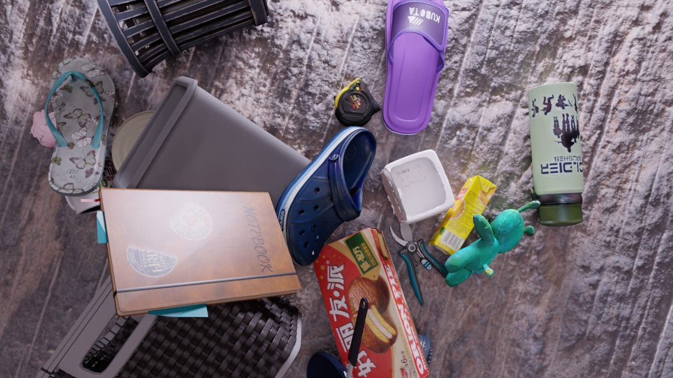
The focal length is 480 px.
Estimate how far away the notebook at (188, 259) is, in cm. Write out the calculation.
Opposite edges: (107, 254), (290, 255)
Real span parallel to the image plane ≈ 23.1 cm
Apparent span = sqrt((290 - 107)^2 + (255 - 254)^2) = 183 px
Distance = focal length * real span / apparent span = 480 * 23.1 / 183 = 60.6 cm
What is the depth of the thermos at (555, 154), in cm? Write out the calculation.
Opposite edges: (552, 83), (559, 226)
Real span parallel to the image plane ≈ 23.7 cm
Apparent span = sqrt((559 - 552)^2 + (226 - 83)^2) = 143 px
Distance = focal length * real span / apparent span = 480 * 23.7 / 143 = 79.6 cm
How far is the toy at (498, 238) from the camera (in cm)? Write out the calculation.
Opposite edges: (449, 286), (536, 200)
Real span parallel to the image plane ≈ 19.7 cm
Apparent span = sqrt((536 - 449)^2 + (286 - 200)^2) = 122 px
Distance = focal length * real span / apparent span = 480 * 19.7 / 122 = 77.5 cm
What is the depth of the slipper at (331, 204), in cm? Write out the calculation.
Opposite edges: (375, 142), (285, 240)
Real span parallel to the image plane ≈ 20.8 cm
Apparent span = sqrt((375 - 285)^2 + (240 - 142)^2) = 133 px
Distance = focal length * real span / apparent span = 480 * 20.8 / 133 = 75.1 cm
